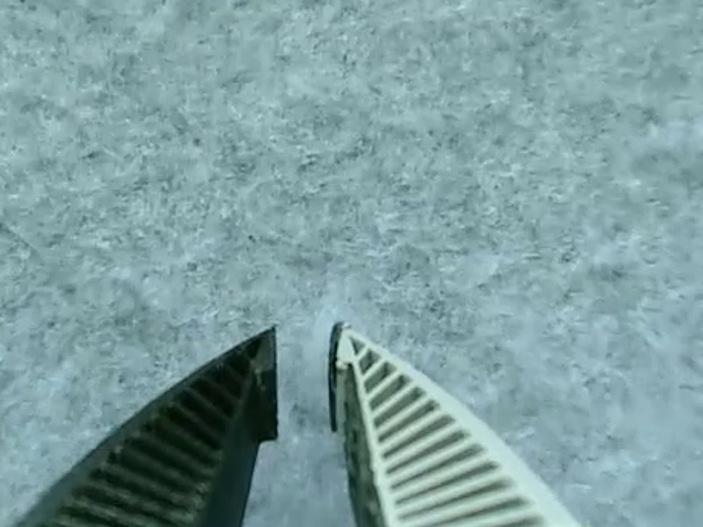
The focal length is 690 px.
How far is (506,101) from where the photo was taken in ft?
0.495

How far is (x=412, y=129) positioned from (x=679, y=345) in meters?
0.070

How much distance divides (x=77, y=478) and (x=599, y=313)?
10.4 cm

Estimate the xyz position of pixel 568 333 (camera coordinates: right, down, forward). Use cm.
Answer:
(4.4, 1.4, 14.4)

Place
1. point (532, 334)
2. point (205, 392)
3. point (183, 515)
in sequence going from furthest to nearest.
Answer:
point (532, 334) → point (205, 392) → point (183, 515)

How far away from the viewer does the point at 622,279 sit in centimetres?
14.5

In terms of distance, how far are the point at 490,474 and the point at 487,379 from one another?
50mm

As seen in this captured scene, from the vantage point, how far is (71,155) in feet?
0.486

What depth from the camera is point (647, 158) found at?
0.489 feet

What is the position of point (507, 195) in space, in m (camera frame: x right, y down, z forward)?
(0.033, -0.014, 0.148)

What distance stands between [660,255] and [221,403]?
0.095m

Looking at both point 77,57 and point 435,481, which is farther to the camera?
point 77,57

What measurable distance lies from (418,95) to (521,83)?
0.87 inches

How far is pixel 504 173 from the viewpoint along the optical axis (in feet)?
0.488

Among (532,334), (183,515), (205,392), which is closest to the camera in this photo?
(183,515)

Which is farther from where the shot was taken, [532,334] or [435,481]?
[532,334]

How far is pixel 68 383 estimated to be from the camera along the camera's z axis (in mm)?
142

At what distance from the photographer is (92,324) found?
14.3 centimetres

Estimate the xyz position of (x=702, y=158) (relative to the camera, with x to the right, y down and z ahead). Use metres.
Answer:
(0.073, -0.022, 0.149)

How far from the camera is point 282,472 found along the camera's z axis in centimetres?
14.0

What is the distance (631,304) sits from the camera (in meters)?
0.145

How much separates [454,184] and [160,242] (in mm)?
64

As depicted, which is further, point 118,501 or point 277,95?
point 277,95
